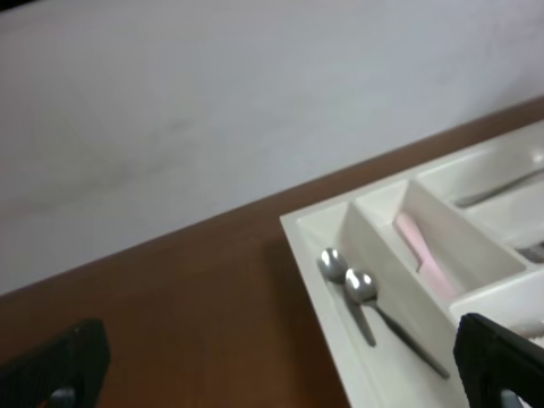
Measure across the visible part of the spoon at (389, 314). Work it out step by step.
Actual size ≈ 13.3 cm
Opposite edges: (346, 272), (449, 374)
Size in the image = √((449 - 346)² + (374 - 272)²) = 145 px
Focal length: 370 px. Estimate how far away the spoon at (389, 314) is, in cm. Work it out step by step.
Distance = focal length · actual size / size in the image = 370 · 13.3 / 145 = 33.9 cm
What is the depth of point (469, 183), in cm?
47.3
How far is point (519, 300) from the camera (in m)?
0.29
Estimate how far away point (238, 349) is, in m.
0.37
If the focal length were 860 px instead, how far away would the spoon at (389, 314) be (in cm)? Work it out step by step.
Distance = focal length · actual size / size in the image = 860 · 13.3 / 145 = 78.9 cm
